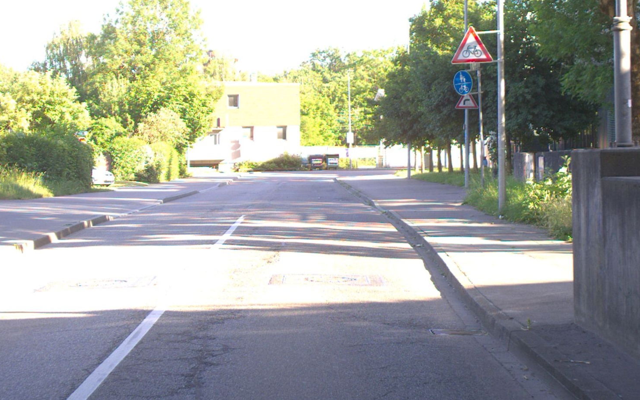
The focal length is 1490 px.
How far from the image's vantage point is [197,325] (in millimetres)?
13380

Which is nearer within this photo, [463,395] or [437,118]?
[463,395]

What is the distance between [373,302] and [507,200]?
1789 cm

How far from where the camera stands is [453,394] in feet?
32.7

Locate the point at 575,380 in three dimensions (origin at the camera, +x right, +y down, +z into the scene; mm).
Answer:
(1626, 1138, 9488)

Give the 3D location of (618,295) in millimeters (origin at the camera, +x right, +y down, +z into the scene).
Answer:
(2141, 678, 10695)

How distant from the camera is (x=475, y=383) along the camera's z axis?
33.9 feet

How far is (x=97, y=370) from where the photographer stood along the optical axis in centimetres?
1071

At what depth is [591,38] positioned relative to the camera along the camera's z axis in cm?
4328

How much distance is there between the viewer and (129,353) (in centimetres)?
1152

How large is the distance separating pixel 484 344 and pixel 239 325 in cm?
231

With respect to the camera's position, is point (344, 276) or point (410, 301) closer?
point (410, 301)

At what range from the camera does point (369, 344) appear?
1230cm

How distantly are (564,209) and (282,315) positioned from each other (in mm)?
12467

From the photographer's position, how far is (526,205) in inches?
1146

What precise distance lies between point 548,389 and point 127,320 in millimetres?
5096

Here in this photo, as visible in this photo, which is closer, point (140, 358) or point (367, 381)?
point (367, 381)

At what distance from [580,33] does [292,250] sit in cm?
2319

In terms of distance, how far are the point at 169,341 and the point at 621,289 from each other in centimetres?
374

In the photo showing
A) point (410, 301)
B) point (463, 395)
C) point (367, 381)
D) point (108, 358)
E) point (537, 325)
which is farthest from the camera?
point (410, 301)

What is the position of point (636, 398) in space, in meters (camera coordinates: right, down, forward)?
(1.86, 1.16, 8.75)

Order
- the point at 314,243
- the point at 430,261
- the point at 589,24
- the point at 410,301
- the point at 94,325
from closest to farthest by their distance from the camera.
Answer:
the point at 94,325
the point at 410,301
the point at 430,261
the point at 314,243
the point at 589,24

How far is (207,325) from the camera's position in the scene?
529 inches
